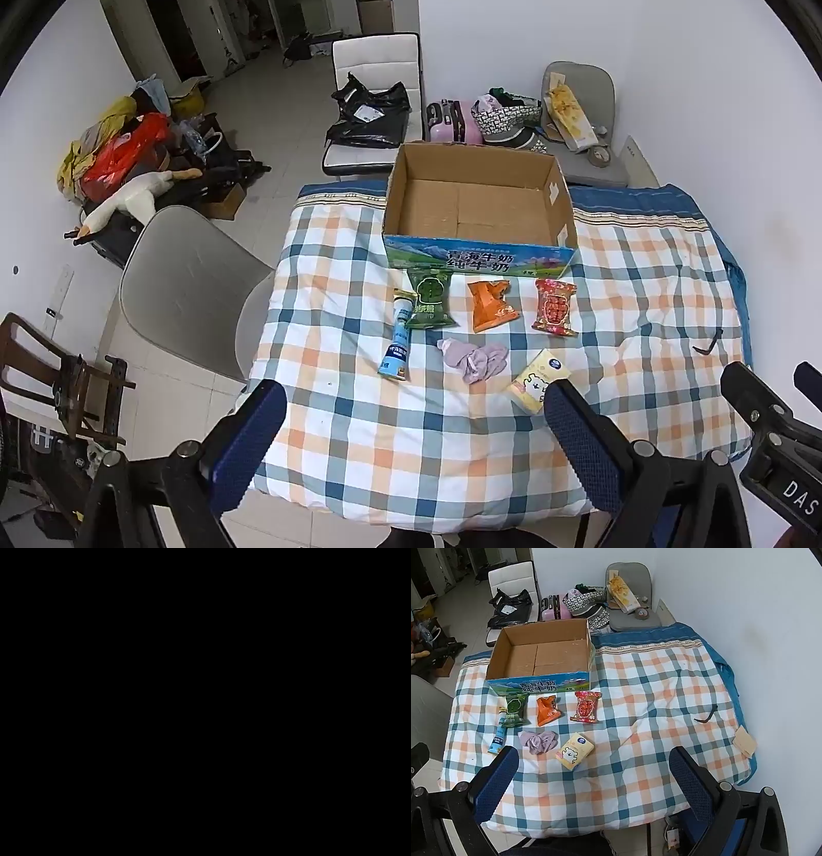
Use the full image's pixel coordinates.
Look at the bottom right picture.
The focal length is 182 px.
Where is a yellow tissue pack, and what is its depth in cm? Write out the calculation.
Position in the image: (575, 751)
Edges: (565, 742), (582, 759)
Size in the image = √((582 − 565)² + (759 − 742)²) = 24 px
Actual size ≈ 6.7 cm
Depth = focal length × actual size ÷ size in the image = 182 × 6.7 ÷ 24 = 50.8 cm
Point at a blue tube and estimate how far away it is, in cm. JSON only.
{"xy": [498, 738], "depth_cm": 47.9}
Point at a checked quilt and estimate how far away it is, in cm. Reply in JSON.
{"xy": [639, 702], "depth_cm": 56.1}
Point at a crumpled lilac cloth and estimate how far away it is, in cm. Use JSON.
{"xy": [538, 742], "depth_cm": 47.8}
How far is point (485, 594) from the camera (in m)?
2.282
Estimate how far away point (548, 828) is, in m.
0.372
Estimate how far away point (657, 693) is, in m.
0.568
